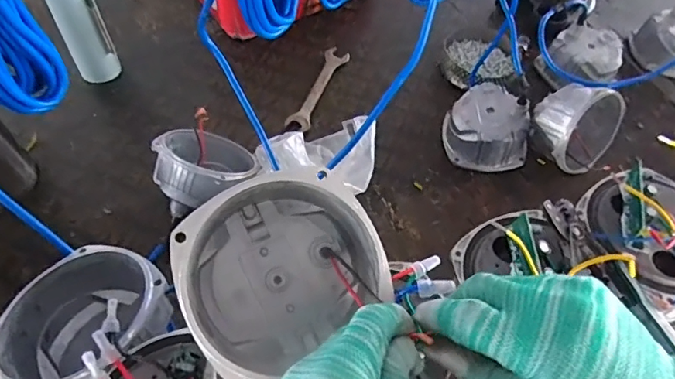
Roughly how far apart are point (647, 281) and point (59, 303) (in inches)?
21.11

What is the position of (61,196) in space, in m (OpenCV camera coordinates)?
(-0.406, 0.010, 0.714)

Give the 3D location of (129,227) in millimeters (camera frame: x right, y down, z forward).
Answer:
(-295, 53, 690)

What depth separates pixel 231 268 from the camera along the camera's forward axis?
1.216 ft

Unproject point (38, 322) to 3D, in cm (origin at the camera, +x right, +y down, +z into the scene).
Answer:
(-27.3, 12.2, 44.3)

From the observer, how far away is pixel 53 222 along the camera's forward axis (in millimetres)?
686

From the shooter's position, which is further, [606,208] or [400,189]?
[400,189]

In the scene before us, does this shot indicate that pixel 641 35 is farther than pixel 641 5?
No

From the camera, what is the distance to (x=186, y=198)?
0.637m

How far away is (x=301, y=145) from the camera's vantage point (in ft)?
1.937

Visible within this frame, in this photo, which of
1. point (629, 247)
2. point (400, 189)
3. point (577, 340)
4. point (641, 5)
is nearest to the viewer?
point (577, 340)

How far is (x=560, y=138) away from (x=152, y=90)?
2.209 ft

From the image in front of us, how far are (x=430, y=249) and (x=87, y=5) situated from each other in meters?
0.641

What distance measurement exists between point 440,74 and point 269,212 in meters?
0.640

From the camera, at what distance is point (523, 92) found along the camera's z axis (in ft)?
2.383

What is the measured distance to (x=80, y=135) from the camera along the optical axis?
792 millimetres

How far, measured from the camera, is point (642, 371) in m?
0.254

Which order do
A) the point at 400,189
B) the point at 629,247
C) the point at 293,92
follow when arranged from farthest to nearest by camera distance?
1. the point at 293,92
2. the point at 400,189
3. the point at 629,247

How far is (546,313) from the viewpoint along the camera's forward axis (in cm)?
25.6

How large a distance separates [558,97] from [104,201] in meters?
0.696

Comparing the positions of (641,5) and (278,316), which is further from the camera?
(641,5)

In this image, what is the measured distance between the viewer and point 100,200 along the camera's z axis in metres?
0.713

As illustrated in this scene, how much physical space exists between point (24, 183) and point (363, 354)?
66.1cm
